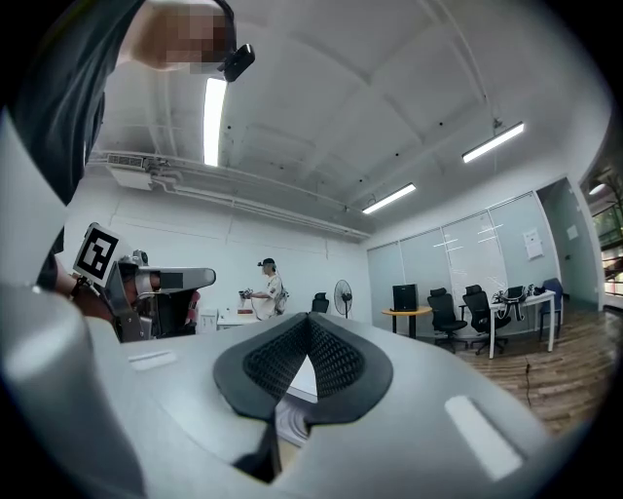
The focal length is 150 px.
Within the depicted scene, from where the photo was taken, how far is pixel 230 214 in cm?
326.5

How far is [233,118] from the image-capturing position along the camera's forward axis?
1.991m

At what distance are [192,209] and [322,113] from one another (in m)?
3.463

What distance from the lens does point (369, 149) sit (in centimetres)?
305.3

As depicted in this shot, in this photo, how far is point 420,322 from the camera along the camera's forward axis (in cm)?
309.8

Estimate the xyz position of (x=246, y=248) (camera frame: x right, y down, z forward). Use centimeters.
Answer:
(-153.2, 10.2, 325.8)

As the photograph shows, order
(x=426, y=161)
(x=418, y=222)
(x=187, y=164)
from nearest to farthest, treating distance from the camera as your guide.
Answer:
(x=187, y=164) → (x=426, y=161) → (x=418, y=222)

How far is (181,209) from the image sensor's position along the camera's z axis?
103.46 inches

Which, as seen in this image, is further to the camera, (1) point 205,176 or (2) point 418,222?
(2) point 418,222

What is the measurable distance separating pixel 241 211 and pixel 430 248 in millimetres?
5250

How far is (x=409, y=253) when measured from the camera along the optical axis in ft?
13.360

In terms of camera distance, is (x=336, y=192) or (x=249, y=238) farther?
(x=336, y=192)

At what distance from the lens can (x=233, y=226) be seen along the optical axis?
3220 millimetres

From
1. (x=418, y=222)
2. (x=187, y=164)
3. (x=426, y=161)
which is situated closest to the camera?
(x=187, y=164)

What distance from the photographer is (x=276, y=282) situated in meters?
2.430

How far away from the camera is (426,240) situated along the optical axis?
3627mm

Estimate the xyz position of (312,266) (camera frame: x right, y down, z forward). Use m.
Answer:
(0.029, 0.660, 4.168)

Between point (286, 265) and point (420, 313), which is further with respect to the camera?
point (286, 265)

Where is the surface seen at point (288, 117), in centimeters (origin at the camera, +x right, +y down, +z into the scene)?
(-45.4, -245.9, 230.3)

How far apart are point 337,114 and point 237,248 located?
11.552 ft

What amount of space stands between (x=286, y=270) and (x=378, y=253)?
3.482 m

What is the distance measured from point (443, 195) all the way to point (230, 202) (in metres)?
5.563

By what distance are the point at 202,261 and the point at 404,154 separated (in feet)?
17.596
